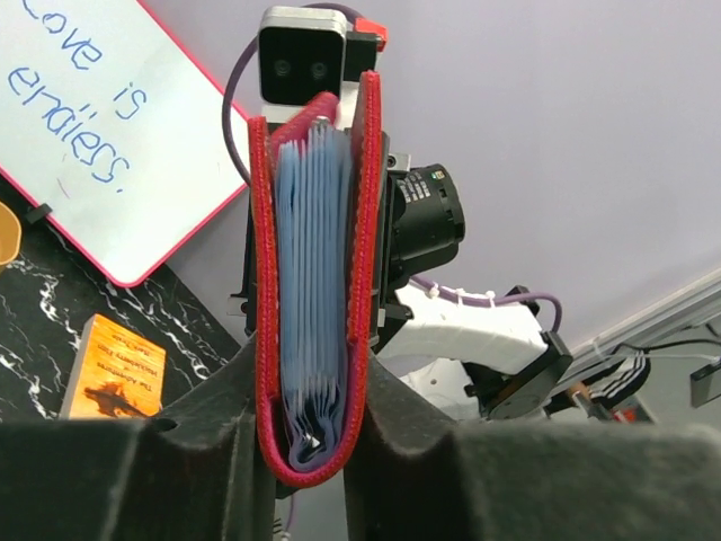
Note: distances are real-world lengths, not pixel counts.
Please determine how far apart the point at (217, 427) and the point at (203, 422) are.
0.5 cm
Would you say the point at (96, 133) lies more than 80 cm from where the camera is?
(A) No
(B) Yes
(A)
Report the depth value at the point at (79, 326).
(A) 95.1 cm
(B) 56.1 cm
(B)
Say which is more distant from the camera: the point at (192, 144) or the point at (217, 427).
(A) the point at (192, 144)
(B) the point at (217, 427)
(A)
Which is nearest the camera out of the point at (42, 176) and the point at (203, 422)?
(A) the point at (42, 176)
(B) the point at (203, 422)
(B)
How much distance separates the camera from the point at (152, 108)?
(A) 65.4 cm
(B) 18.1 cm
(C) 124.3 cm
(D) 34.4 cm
(A)
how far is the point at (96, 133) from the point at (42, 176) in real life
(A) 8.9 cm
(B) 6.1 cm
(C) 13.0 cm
(A)
